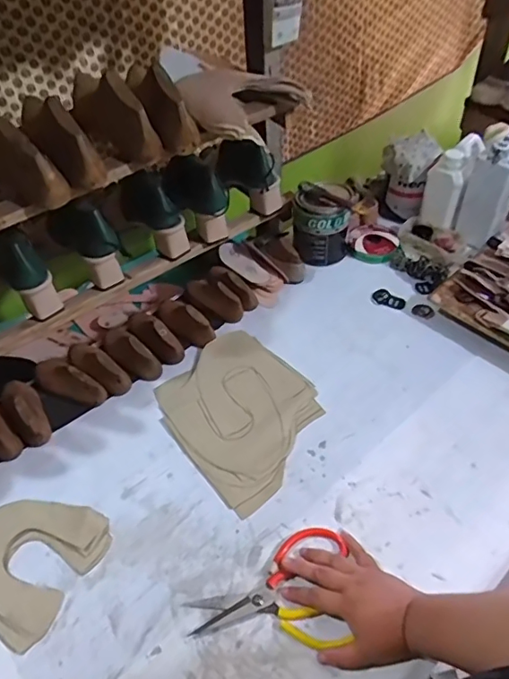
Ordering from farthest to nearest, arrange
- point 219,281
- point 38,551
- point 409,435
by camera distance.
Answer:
point 219,281
point 409,435
point 38,551

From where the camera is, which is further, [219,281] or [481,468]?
[219,281]

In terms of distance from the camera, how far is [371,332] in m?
0.93

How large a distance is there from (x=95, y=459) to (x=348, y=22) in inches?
47.17

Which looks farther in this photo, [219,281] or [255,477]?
[219,281]

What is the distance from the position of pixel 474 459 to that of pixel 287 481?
0.27 meters

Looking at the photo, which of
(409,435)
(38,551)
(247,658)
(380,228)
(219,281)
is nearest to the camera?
(247,658)

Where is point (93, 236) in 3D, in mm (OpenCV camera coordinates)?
(-252, -160, 823)

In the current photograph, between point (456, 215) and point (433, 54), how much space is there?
2.728 ft

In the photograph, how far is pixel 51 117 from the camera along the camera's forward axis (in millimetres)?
695

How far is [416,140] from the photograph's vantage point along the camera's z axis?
1069 millimetres

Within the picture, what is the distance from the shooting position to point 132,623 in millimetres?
630

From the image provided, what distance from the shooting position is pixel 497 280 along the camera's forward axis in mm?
901

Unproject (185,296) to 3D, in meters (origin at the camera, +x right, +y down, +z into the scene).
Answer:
(-0.129, -0.079, 0.974)

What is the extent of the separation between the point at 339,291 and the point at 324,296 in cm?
3.0

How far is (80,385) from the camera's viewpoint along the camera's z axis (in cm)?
82.2

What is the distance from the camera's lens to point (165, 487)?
74.9 cm

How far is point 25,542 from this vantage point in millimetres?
695

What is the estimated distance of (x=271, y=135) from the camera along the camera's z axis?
39.30 inches

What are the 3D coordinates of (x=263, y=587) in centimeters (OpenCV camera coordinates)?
(1.0, 30.4, 64.6)

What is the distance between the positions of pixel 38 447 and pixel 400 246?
0.75 m

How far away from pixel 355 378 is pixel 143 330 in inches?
14.26
